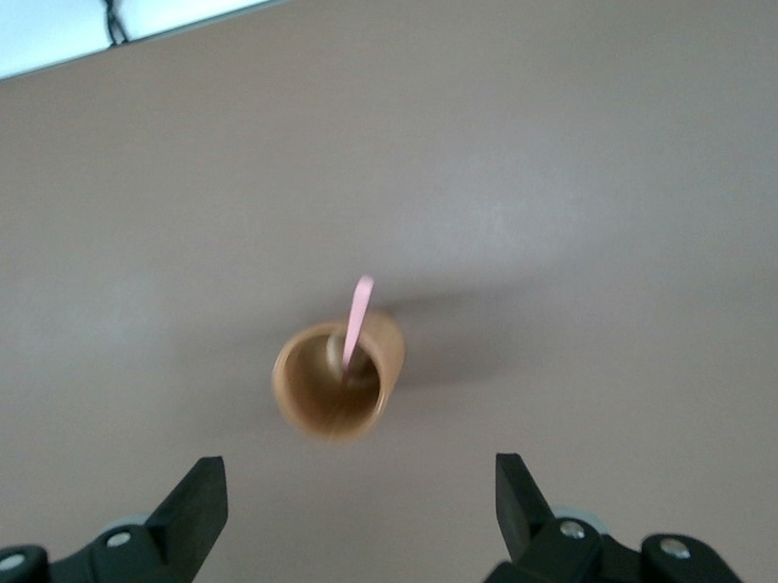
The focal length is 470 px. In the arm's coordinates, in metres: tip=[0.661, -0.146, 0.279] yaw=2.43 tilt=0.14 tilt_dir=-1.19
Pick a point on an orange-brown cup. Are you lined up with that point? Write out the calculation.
Orange-brown cup: pixel (333, 409)
Spot straight below the gripper: (414, 340)
Offset right in the picture ≈ -0.061 m
Offset up in the picture ≈ -0.046 m
Picture right, in the arm's axes = (cos(yaw), sin(yaw)) = (cos(2.43), sin(2.43)) = (-0.757, 0.653)
Picture up, in the arm's axes = (-sin(yaw), cos(yaw)) = (-0.653, -0.757)
Move = offset right × picture right + offset up × picture up = -0.061 × (-0.757, 0.653) + (-0.046) × (-0.653, -0.757) = (0.076, -0.005) m
Goal = tip + move = (0.661, -0.146) + (0.076, -0.005) = (0.737, -0.151) m
Length of the move = √(0.076² + (-0.005)²) = 0.076 m
Lined up (within 0.02 m)? 0.076 ≥ 0.02, so no
